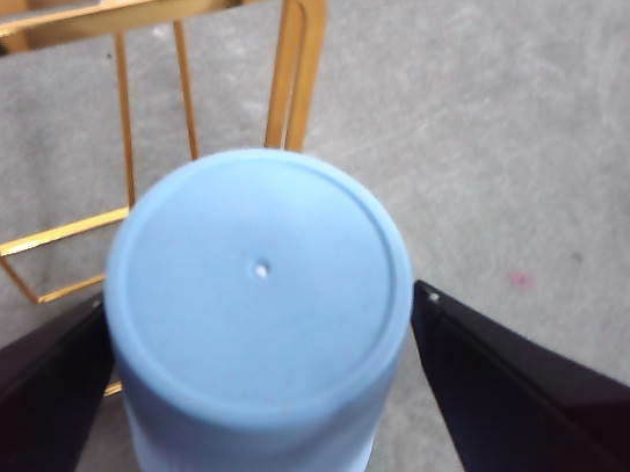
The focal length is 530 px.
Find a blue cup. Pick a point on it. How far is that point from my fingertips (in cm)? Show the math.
Where the fingertips would meet: pixel (267, 300), depth ≈ 13.3 cm
Blue cup: pixel (256, 289), depth ≈ 8.8 cm
Forward = object depth − fingertip depth = 8.8 − 13.3 = -4.5 cm
Right of the fingertips ≈ -0.2 cm
Down from the fingertips ≈ -1.1 cm
Distance = √(forward² + right² + down²) = √((-4.5)² + (-0.2)² + (-1.1)²) = 4.6 cm
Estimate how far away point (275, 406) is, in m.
0.077
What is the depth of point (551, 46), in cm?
38.7
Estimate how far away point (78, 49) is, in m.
0.355
